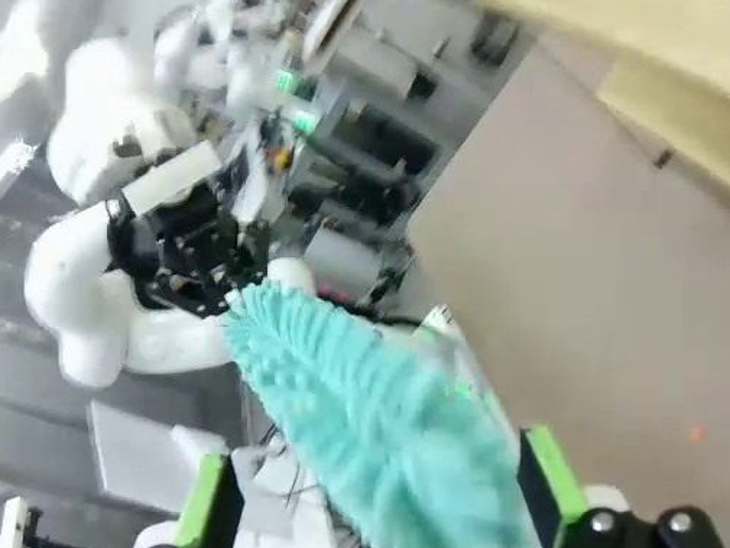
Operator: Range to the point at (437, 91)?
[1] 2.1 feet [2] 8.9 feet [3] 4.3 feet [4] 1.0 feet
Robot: 2
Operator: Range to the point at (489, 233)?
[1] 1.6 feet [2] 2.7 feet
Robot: 2
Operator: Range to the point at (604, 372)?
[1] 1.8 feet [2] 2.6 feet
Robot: 1
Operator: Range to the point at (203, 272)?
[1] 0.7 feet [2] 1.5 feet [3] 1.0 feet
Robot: 2
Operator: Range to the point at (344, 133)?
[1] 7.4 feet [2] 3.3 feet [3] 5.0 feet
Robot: 1
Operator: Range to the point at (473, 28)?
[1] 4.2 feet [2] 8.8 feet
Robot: 2
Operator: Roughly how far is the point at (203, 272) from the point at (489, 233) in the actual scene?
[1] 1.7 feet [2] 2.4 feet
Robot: 1
